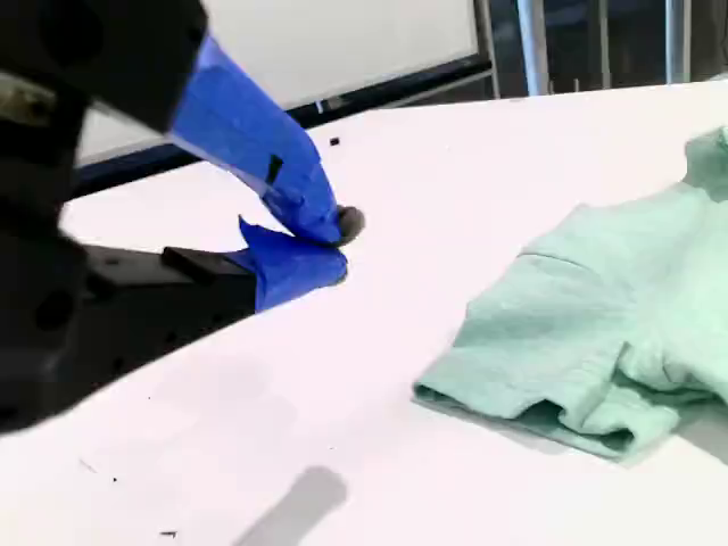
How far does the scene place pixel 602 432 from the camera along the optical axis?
13.0 centimetres

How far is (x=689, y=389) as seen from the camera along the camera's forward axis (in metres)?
0.14

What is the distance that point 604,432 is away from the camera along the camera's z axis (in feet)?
0.42
